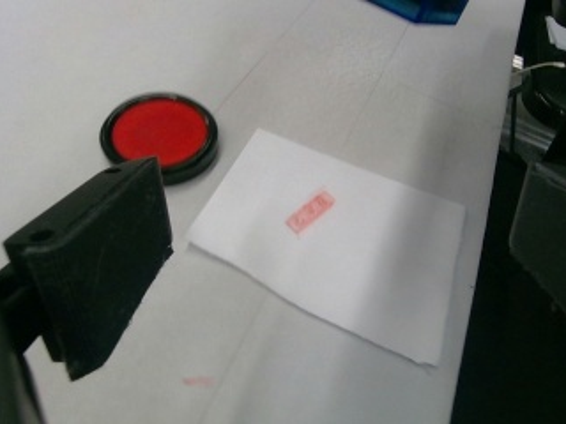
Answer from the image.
> camera to pixel (267, 106) distance pls
I need it in inches.
Close to 11.1 in.
> For the log: distance between pixel (119, 391) and the small red rectangular imprint at (310, 212) (inches)?
Around 5.3 in, point to point.
> Estimate the distance from the camera to the small red rectangular imprint at (310, 212). I need it in inches.
Depth: 9.3 in.
> Of pixel (326, 257) and pixel (409, 122), which has the smaller depth?
That's pixel (326, 257).
